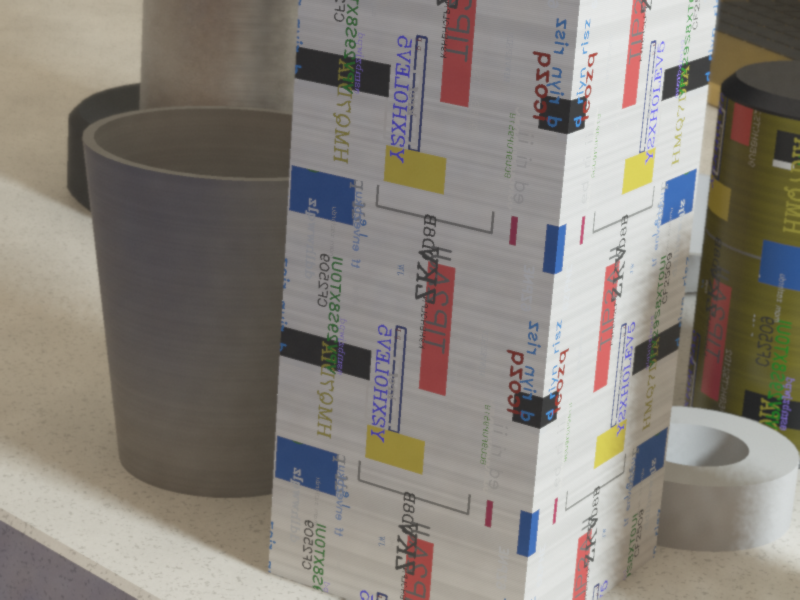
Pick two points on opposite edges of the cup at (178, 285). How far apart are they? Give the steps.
Real size ≈ 11.2 cm
Edges: (168, 490), (188, 106)
Apparent size = √((188 - 168)² + (490 - 106)²) = 385 px
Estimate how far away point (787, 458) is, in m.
0.600
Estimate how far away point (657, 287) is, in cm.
53.8
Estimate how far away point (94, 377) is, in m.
0.678
